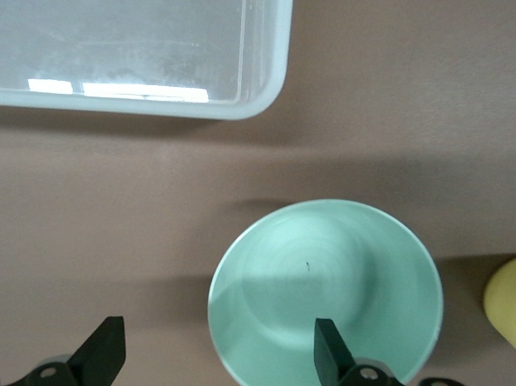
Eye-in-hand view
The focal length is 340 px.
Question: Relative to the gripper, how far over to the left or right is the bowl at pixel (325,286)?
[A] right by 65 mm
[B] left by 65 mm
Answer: A

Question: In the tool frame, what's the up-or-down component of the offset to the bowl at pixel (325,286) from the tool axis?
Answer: Up by 10 mm

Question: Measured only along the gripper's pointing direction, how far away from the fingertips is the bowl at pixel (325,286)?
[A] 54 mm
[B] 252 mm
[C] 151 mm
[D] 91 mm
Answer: A

